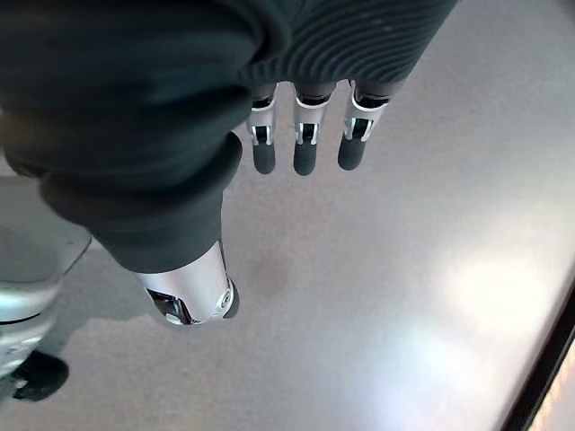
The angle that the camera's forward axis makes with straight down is 17 degrees.
